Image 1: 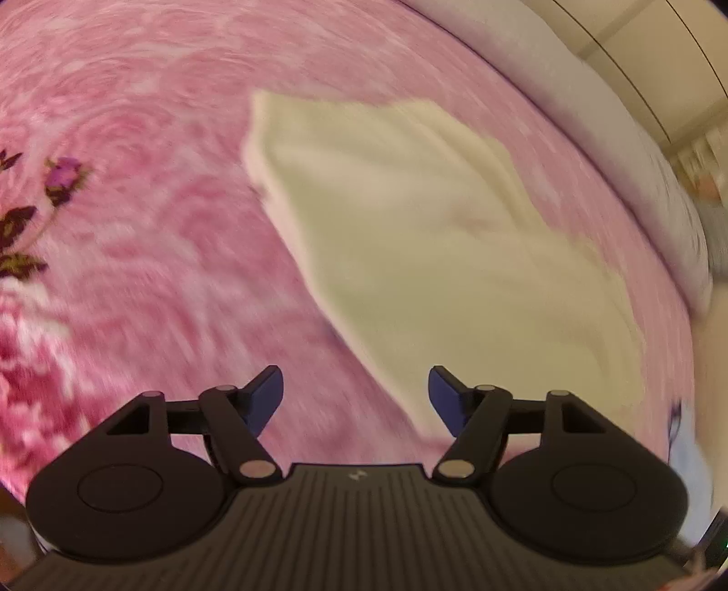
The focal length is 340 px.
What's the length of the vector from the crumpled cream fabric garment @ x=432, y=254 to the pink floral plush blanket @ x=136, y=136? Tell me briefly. 263 mm or so.
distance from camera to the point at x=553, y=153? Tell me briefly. That's 545 mm.
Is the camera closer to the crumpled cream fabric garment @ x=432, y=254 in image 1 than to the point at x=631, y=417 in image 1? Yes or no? yes
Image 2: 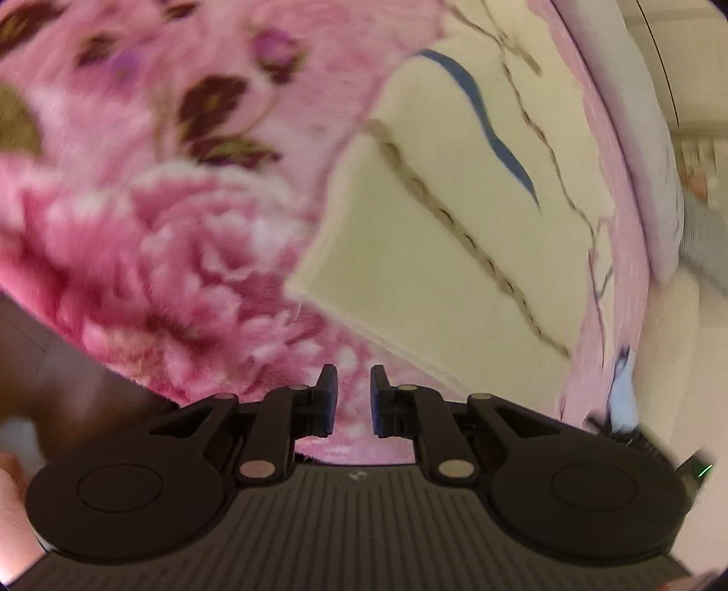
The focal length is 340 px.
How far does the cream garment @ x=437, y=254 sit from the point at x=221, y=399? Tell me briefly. Roughly 192 mm in a straight line.
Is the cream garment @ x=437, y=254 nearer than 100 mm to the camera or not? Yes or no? no
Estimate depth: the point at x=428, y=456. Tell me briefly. Depth: 65 mm.
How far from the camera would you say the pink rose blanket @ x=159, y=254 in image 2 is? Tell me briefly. That's 141 mm.
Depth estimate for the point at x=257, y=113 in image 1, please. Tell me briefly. 246 mm from the camera.
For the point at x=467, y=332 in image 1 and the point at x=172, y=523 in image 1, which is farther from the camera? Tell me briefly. The point at x=467, y=332 in image 1, I'd say.
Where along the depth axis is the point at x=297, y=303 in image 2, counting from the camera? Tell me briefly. It's 189 mm away.
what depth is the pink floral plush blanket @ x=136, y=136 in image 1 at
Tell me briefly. I'd estimate 204 mm.
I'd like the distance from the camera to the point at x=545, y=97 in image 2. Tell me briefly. Its depth is about 397 mm.
